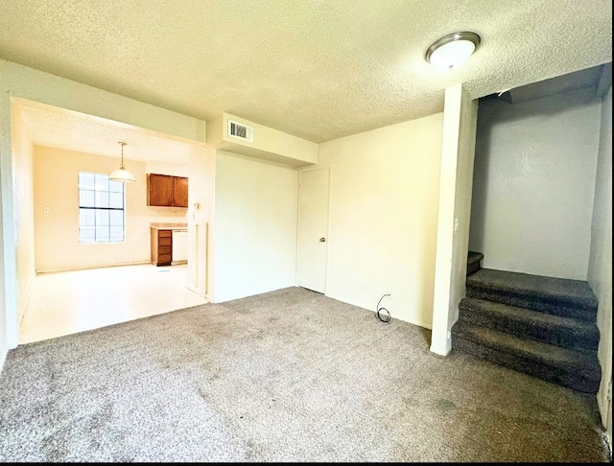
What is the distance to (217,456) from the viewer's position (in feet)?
4.58

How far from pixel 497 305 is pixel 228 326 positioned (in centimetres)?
294

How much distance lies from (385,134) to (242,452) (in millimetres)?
3633

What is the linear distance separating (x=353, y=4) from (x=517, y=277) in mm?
3203

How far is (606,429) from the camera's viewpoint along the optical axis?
5.15 ft

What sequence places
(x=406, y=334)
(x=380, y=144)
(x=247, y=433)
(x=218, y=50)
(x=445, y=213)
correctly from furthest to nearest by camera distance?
(x=380, y=144)
(x=406, y=334)
(x=445, y=213)
(x=218, y=50)
(x=247, y=433)

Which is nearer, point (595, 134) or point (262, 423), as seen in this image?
point (262, 423)

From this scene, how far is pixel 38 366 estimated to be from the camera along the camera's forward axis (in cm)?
215

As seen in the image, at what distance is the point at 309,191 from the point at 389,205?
1.59 meters

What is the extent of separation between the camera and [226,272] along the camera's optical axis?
13.1 feet

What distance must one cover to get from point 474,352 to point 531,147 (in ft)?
8.22

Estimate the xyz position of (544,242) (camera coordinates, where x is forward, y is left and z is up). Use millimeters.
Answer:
(3080, -2779, -107)

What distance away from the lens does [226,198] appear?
3920mm

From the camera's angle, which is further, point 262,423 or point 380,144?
point 380,144

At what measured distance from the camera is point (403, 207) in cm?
345

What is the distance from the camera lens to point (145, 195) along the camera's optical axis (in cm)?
676

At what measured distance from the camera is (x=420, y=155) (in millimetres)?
3285

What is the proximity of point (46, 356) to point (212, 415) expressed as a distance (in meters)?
1.80

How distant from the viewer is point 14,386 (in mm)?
1899

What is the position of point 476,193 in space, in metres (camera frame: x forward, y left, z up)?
(3.54, -2.28, 0.54)

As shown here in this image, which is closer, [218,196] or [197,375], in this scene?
[197,375]

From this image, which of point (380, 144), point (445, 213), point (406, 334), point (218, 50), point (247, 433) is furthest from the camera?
point (380, 144)

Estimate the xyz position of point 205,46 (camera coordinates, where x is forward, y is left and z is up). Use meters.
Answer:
(2.03, 0.78, 1.44)
